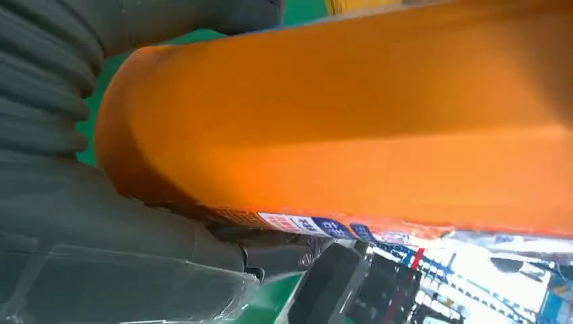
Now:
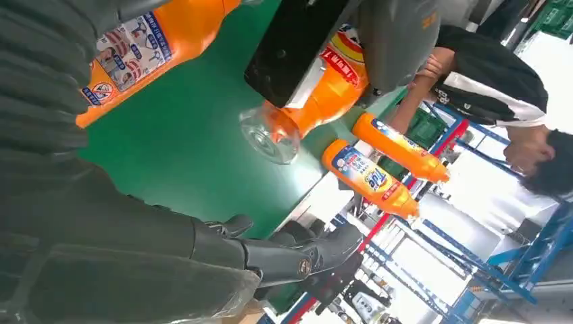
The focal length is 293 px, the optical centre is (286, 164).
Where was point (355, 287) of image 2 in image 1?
[419, 313]
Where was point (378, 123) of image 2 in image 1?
hidden
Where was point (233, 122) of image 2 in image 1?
hidden
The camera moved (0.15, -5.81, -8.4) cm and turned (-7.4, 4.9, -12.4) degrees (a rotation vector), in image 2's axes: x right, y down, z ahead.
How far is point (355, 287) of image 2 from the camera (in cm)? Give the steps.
Match in image 1: (419, 313)
Lens distortion: small
Without the rotation = (419, 313) rotated by (7.4, -4.9, 12.4) degrees = (356, 285)
Parallax in y = 285 - 287 = -2 px, too small to triangulate
Depth by eye ≈ 352.0 cm
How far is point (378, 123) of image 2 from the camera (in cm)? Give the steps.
Match in image 1: hidden, so can't triangulate
Depth by eye ≈ 79.2 cm
